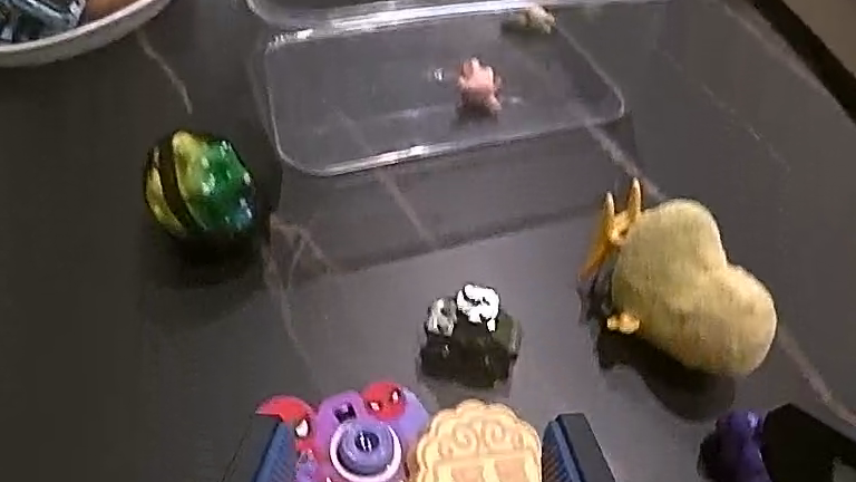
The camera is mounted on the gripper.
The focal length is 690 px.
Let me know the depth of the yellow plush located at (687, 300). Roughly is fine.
~10in.
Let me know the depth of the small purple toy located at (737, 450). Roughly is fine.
~10in.
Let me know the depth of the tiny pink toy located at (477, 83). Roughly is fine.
~13in.
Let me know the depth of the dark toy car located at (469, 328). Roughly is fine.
~10in.
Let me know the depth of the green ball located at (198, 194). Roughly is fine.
~11in.
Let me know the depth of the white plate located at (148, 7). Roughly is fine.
~17in.
